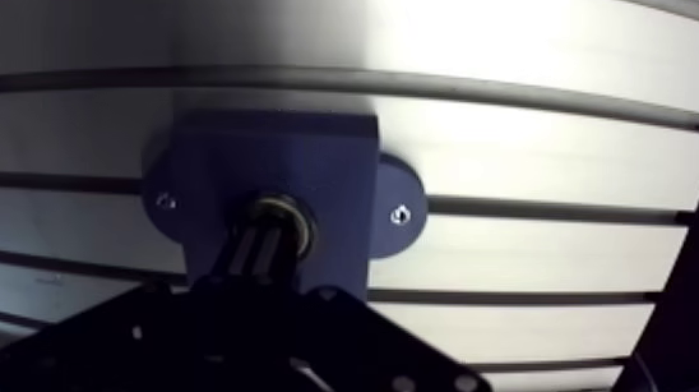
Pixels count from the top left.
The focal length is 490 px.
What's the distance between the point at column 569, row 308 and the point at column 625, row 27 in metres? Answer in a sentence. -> I get 0.141 meters.
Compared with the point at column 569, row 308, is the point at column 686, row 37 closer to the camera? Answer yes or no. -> Yes
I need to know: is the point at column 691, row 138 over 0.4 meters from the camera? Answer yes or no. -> No
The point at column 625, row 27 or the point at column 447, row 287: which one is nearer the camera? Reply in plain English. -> The point at column 625, row 27, by the look of it.
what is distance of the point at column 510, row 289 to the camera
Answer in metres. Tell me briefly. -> Approximately 0.222 meters.
